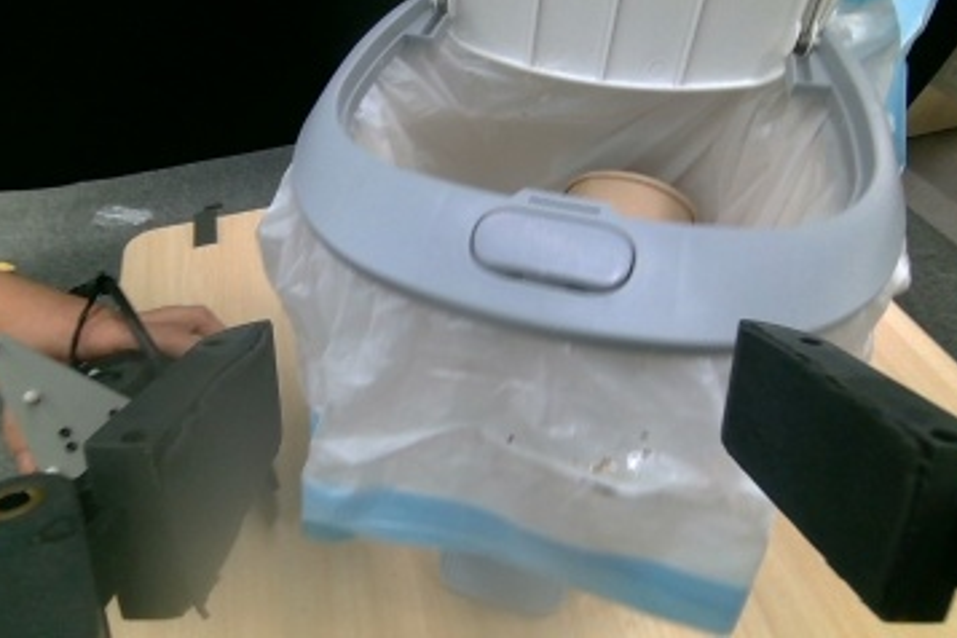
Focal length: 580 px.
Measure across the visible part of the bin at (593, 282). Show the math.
Real size ≈ 17.3 cm
Opposite edges: (287, 310), (877, 316)
Size in pixels = √((877 - 287)² + (316 - 310)²) = 590 px
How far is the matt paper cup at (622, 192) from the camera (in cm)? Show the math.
Real size ≈ 6.1 cm
Opposite edges: (573, 185), (692, 204)
Size in pixels = √((692 - 573)² + (204 - 185)²) = 121 px
Depth = focal length · real size / size in pixels = 580 · 6.1 / 121 = 29.2 cm
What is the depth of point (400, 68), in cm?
24.4
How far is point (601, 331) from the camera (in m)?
0.139
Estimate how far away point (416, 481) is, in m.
0.192
